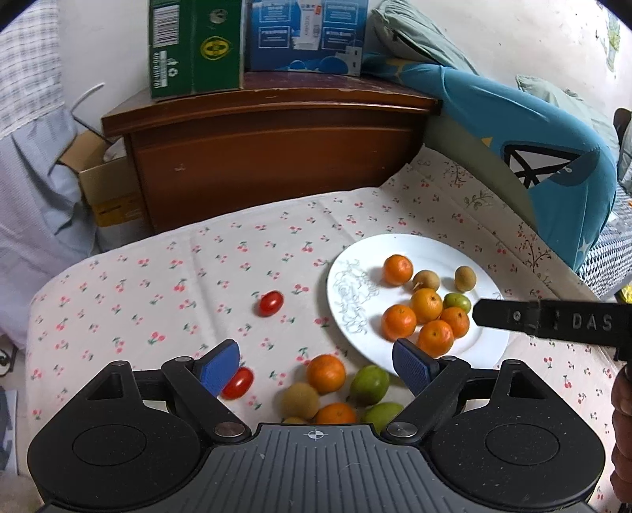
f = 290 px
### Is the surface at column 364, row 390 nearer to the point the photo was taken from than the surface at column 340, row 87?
Yes.

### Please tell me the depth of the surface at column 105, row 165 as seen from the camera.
Roughly 40.3 cm.

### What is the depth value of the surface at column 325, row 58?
Roughly 48.5 cm.

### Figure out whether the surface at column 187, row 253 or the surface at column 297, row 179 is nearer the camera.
The surface at column 187, row 253.

